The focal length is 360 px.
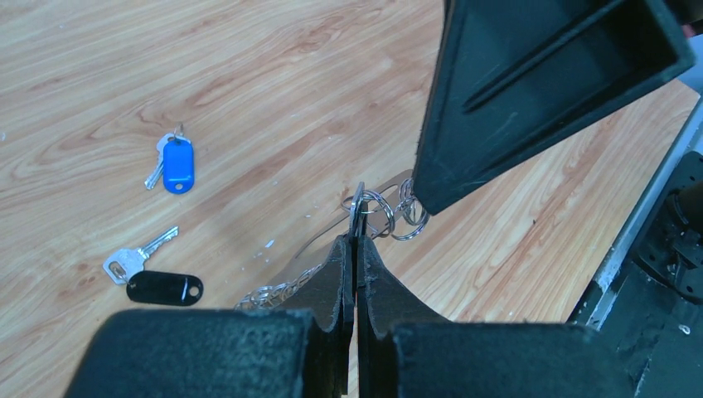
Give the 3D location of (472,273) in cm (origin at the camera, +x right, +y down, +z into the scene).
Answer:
(9.6, 5.9, 30.0)

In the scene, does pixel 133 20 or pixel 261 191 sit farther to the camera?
pixel 133 20

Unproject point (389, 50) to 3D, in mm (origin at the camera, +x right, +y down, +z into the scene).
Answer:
(35, -172, 405)

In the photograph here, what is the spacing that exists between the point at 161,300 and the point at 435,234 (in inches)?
8.46

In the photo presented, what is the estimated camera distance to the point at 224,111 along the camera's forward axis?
1.059 feet

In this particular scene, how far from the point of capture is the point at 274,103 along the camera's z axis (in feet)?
1.11

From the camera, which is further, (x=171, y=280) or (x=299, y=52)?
(x=299, y=52)

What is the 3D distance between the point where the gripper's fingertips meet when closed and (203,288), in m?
0.15

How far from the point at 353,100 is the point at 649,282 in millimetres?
329

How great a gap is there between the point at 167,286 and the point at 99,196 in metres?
0.09

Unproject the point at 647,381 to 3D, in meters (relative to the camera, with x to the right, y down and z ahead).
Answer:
(0.231, 0.143, 0.283)

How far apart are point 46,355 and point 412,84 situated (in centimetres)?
37.4

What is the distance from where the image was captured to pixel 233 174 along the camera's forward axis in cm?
29.6

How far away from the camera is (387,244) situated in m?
0.30

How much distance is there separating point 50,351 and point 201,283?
0.09 meters

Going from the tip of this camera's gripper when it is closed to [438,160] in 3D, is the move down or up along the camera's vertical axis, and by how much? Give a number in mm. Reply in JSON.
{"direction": "up", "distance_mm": 31}

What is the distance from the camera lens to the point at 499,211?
334 millimetres

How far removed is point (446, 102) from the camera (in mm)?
111

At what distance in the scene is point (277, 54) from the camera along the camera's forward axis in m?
0.37

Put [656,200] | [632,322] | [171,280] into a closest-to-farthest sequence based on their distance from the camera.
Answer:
[171,280] < [632,322] < [656,200]

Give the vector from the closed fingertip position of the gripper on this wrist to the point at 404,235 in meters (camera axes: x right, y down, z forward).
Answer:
(0.041, 0.011, 0.154)

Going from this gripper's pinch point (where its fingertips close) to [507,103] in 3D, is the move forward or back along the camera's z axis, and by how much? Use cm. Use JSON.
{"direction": "back", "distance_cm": 4.1}

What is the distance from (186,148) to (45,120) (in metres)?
0.11

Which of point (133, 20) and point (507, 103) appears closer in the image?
point (507, 103)

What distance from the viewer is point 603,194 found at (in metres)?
0.37

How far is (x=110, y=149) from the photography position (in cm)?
28.4

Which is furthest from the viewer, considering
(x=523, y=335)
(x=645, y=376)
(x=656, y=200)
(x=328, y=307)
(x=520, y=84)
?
(x=656, y=200)
